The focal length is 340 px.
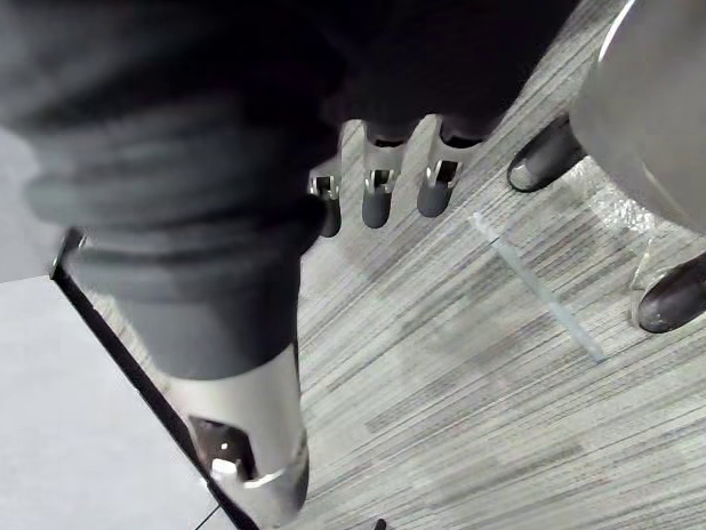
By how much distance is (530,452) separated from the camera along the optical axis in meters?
0.62

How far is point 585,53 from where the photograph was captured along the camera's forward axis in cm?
49.1

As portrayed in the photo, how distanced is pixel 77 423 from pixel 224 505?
0.47 m

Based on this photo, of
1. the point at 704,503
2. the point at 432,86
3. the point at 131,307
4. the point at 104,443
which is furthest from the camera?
the point at 104,443

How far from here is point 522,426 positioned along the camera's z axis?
24.33 inches

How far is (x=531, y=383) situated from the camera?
0.60 metres

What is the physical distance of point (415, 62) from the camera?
7.0 cm

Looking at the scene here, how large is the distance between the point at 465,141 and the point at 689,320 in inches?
23.13

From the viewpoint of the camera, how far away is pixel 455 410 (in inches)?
26.04

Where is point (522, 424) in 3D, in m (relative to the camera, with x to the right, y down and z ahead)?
(0.301, 0.285, 0.617)

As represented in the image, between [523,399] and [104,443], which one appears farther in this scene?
[104,443]

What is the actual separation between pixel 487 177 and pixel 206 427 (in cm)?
58.2

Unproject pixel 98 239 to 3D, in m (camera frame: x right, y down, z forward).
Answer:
(-0.039, -0.004, 0.051)

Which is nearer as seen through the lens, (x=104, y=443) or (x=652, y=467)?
(x=652, y=467)

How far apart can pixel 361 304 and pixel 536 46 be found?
2.086 feet

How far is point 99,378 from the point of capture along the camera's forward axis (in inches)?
38.86

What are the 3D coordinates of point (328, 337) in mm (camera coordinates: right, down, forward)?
(-55, 159, 743)

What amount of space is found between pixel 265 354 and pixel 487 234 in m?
0.58

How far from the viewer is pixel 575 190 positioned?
0.53 meters

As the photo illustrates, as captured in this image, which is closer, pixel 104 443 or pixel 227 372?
pixel 227 372

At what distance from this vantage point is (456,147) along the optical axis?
0.14m

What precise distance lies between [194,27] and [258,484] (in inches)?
3.33

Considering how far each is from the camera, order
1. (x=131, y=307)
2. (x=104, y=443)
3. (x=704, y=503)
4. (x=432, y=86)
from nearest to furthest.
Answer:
(x=131, y=307) → (x=432, y=86) → (x=704, y=503) → (x=104, y=443)
